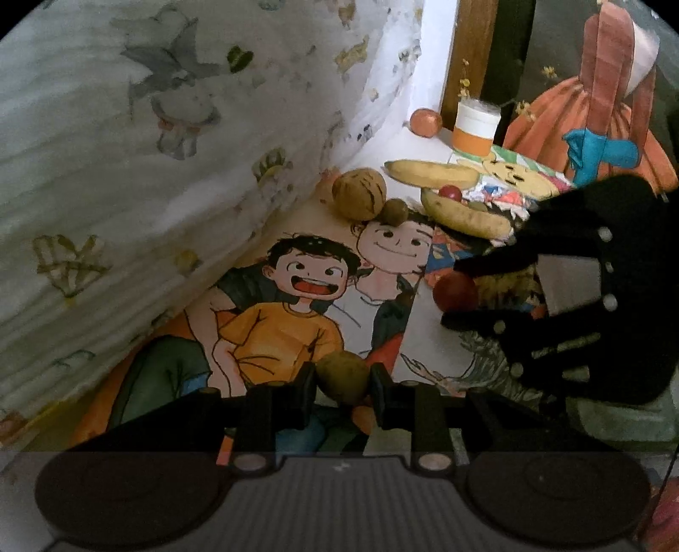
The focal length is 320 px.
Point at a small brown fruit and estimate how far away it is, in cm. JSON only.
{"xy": [395, 211], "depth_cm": 30.3}
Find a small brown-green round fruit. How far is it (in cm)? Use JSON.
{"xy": [343, 378], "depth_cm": 14.3}
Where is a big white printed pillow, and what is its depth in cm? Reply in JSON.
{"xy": [149, 170], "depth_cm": 10.9}
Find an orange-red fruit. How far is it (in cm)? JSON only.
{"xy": [425, 122], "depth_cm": 53.7}
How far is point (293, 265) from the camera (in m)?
0.26
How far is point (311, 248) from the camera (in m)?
0.27
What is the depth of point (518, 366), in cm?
13.5
